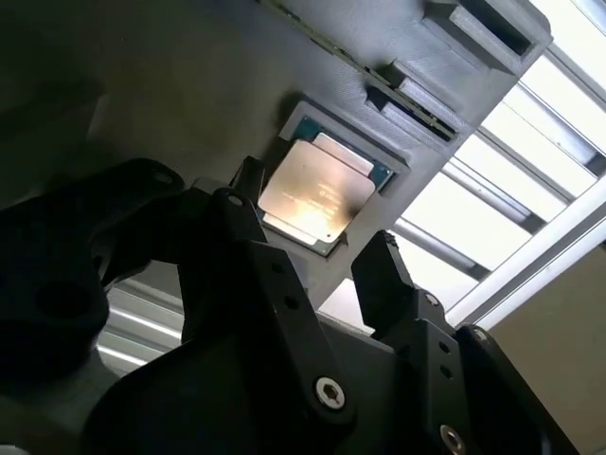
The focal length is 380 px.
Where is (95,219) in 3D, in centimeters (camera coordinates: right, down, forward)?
(-4.4, -0.2, 7.9)

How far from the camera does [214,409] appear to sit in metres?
0.060

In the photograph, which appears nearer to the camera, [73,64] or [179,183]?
[179,183]

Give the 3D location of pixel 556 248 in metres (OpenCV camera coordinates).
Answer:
(0.145, 0.013, 0.212)

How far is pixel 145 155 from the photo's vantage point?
0.168 metres

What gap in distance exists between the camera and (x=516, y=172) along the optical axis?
0.186 m

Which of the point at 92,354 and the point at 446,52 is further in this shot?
the point at 446,52

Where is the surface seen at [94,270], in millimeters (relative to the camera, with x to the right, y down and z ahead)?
(-38, 8, 67)

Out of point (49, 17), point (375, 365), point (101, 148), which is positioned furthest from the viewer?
point (101, 148)

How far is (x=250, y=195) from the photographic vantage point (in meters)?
0.122

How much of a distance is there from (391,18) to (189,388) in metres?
0.142

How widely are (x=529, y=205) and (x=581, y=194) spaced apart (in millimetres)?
27

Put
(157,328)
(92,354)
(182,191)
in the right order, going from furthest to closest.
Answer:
(157,328)
(182,191)
(92,354)

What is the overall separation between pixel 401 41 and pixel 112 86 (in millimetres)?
117

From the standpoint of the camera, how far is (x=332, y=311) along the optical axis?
0.233m

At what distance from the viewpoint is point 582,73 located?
161 mm

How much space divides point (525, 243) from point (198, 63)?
19.3cm

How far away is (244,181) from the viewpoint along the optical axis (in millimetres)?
129

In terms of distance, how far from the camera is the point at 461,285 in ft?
0.738

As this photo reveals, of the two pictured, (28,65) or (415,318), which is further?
(28,65)

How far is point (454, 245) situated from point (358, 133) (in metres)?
0.094

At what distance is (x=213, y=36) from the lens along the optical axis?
143 millimetres

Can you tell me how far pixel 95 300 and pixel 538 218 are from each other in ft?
0.704
